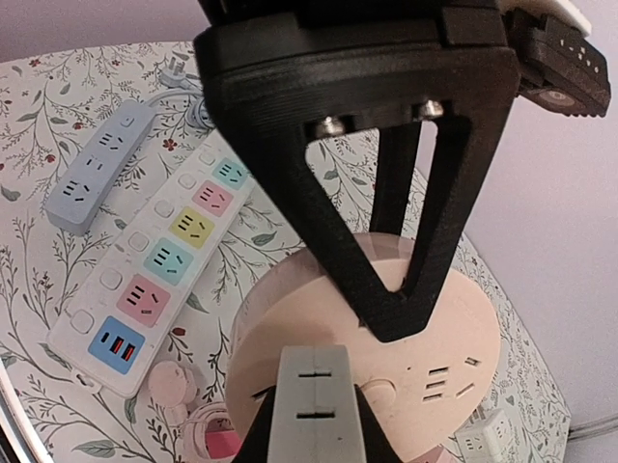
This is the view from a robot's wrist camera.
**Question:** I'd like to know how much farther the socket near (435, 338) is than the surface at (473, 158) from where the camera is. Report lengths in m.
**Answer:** 0.029 metres

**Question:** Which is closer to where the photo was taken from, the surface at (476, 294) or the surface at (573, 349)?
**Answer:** the surface at (476, 294)

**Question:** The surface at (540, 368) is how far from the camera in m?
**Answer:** 0.538 metres

